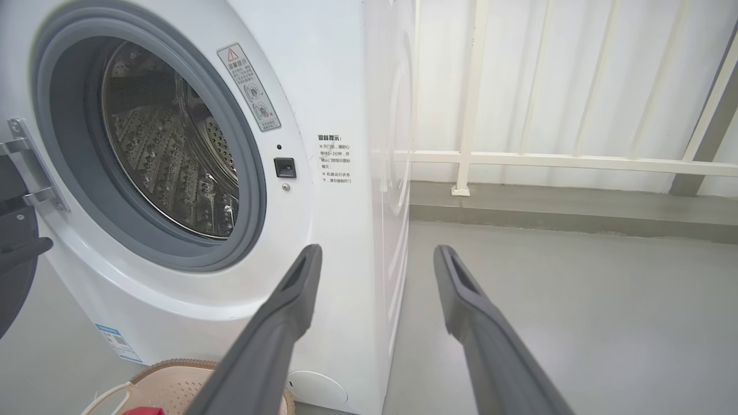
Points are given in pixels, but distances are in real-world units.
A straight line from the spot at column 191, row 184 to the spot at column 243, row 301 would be 40.4 centimetres long.
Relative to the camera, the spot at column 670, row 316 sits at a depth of 68.2 centimetres.
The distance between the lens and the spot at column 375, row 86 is 25.7 centimetres.
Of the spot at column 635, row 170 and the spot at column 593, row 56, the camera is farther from the spot at column 635, row 170.
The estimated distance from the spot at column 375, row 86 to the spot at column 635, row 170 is 135.4 centimetres.
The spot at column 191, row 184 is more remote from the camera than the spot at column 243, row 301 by 24.2 centimetres.
